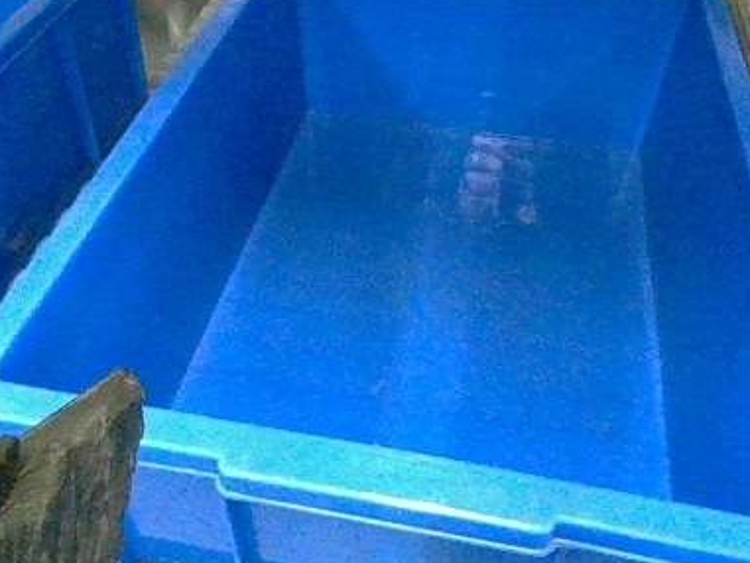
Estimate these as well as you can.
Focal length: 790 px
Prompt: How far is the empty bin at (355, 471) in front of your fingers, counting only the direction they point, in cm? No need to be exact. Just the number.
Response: 12

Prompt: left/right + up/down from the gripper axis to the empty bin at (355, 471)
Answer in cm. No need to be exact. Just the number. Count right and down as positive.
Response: [-2, 14]

